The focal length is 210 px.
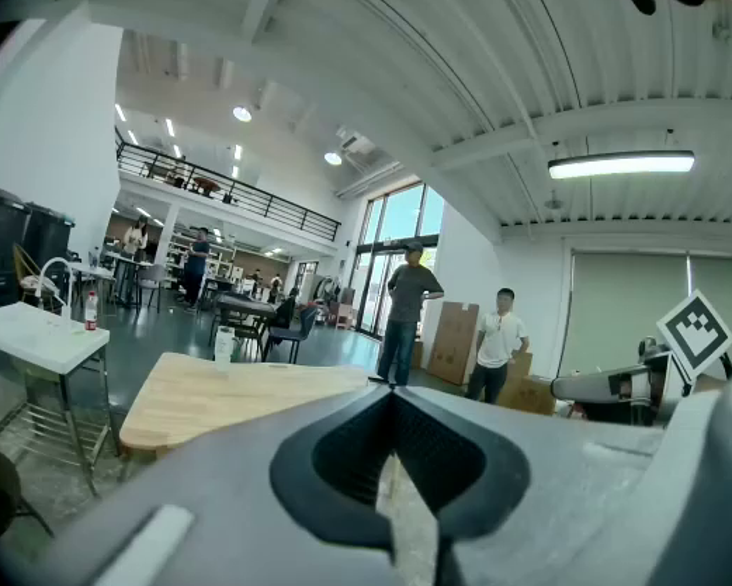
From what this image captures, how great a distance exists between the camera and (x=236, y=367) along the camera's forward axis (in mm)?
1122

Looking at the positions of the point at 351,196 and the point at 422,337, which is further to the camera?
the point at 351,196

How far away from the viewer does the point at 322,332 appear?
4840 millimetres

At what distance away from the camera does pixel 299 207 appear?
621.7 centimetres

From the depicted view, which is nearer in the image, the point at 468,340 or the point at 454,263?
the point at 468,340

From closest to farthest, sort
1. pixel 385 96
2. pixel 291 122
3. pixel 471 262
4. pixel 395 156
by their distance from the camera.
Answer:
pixel 385 96, pixel 395 156, pixel 471 262, pixel 291 122

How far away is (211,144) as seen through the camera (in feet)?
14.826

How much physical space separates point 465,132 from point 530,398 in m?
2.878

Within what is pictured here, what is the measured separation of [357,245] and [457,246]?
3370 millimetres

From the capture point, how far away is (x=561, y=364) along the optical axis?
6.878ft

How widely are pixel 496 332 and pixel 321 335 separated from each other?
352.8 cm

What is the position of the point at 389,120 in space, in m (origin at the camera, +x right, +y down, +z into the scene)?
(0.165, -1.412, 1.430)

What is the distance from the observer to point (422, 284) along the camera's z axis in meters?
2.283

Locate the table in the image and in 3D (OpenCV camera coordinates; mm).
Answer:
[218,392], at (-659, 443, 817)

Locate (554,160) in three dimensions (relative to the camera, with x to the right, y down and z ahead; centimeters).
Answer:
(136.2, -97.3, 104.6)

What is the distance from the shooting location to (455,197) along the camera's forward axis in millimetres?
2087

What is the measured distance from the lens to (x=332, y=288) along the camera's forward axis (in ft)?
20.533

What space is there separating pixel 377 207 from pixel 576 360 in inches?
233.13
